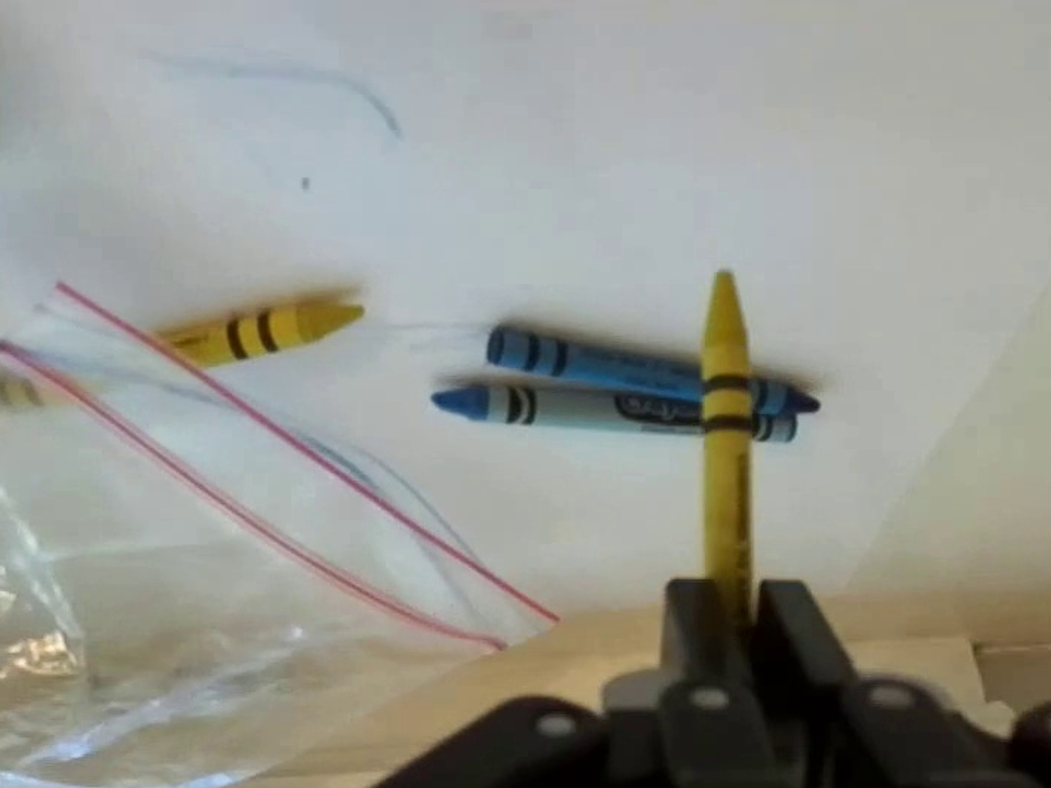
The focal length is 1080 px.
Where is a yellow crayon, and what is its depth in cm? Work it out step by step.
Location: (222, 342)
Endpoints: (178, 349), (362, 313)
Size in pixels = √((362 - 178)² + (349 - 313)²) = 187 px
True size ≈ 3.9 cm
Distance = focal length · true size / size in pixels = 1080 · 3.9 / 187 = 22.5 cm
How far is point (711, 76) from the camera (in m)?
0.181
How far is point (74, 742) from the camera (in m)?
0.228
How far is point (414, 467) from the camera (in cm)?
27.7
